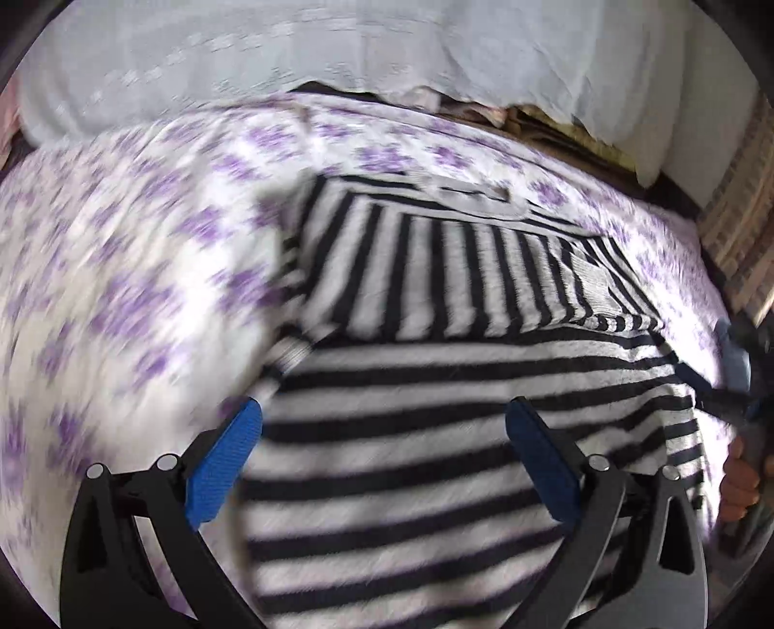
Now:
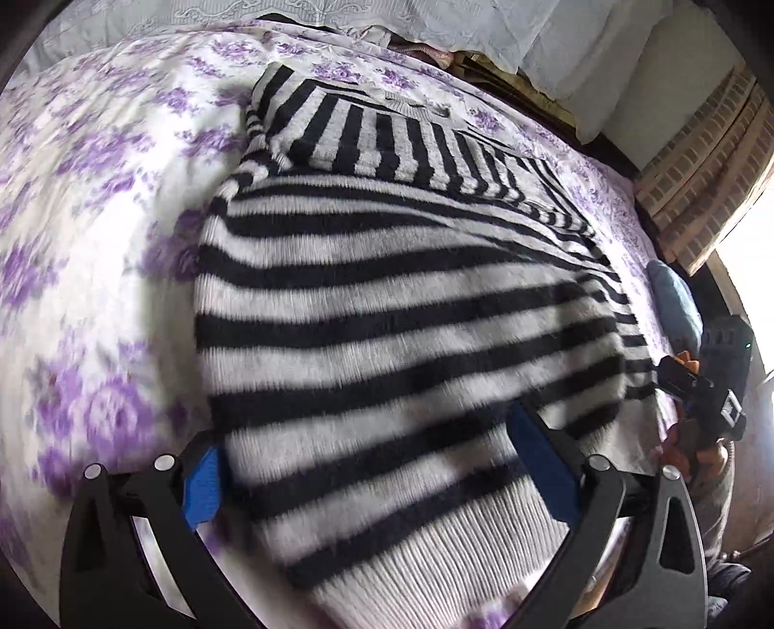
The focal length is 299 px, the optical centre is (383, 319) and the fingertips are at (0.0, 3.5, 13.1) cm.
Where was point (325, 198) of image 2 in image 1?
[365, 390]
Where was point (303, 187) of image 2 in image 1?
[340, 375]
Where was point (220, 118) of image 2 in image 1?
[257, 249]
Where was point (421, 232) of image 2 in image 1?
[469, 428]
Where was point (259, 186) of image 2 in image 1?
[295, 373]
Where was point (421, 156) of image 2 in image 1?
[478, 293]
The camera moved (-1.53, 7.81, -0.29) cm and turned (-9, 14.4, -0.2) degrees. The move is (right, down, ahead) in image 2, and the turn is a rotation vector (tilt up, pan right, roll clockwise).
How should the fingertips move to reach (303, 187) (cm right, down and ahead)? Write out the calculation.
Match in image 1: (340, 375)
Lens distortion: too large to triangulate
Depth by eye ≈ 15.0 cm
Right of the camera ≈ -4.4 cm
Down from the camera ≈ -7.3 cm
Offset = (right, down, depth) − fingertips = (-4.4, -7.3, 15.0) − (0.0, 3.5, 13.1) = (-4.4, -10.8, 1.9) cm
Would closing now pinch that exact spot? no
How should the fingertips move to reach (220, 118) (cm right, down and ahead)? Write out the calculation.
Match in image 1: (257, 249)
Lens distortion: too large to triangulate
Depth by eye ≈ 17.3 cm
Right of the camera ≈ -13.0 cm
Down from the camera ≈ -16.1 cm
Offset = (right, down, depth) − fingertips = (-13.0, -16.1, 17.3) − (0.0, 3.5, 13.1) = (-13.0, -19.6, 4.2) cm
Would closing now pinch that exact spot? no
